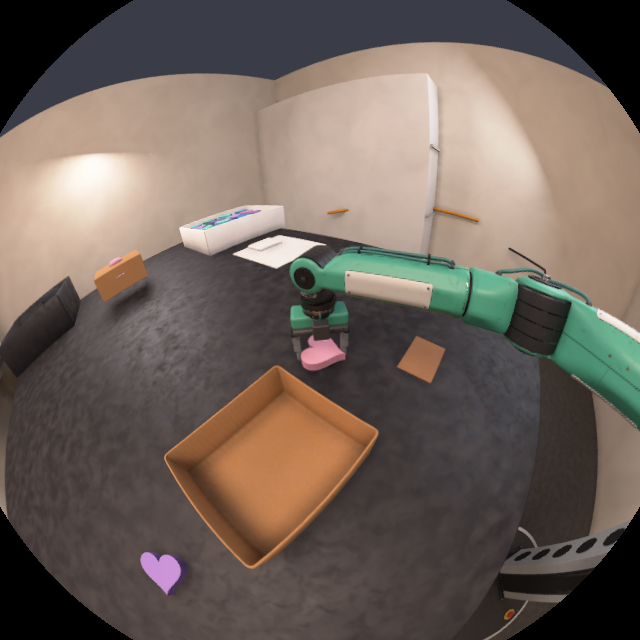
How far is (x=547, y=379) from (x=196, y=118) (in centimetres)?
383.0

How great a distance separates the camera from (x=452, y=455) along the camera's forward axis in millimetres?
310

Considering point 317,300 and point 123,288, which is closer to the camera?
point 317,300

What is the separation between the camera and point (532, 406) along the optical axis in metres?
0.339

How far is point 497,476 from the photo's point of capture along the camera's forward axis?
0.250m

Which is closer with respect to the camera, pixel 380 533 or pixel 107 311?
pixel 380 533

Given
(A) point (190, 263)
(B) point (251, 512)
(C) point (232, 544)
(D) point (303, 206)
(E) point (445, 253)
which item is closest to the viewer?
(C) point (232, 544)

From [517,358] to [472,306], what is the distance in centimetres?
44.9

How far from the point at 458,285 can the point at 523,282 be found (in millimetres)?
97

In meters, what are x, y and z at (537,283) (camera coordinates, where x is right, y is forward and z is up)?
(0.275, 0.184, 0.046)

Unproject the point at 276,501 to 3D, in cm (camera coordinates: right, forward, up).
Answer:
(-7.1, 27.4, -29.4)

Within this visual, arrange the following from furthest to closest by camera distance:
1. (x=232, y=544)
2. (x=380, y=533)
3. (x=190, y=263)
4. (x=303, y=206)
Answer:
(x=303, y=206) → (x=190, y=263) → (x=380, y=533) → (x=232, y=544)

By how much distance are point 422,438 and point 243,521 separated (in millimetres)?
349

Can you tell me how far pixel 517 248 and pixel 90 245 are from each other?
11.423ft

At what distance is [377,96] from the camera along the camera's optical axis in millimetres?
1012

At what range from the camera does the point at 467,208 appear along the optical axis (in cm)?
135.6

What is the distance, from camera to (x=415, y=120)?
3.268ft

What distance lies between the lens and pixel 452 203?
1.419 m

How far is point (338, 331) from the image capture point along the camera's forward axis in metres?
0.450

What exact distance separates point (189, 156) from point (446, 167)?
2.258m

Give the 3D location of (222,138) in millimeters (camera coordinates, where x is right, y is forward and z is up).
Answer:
(-989, 1584, 1842)

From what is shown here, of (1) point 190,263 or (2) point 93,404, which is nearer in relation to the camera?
(2) point 93,404

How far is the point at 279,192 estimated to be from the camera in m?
2.160
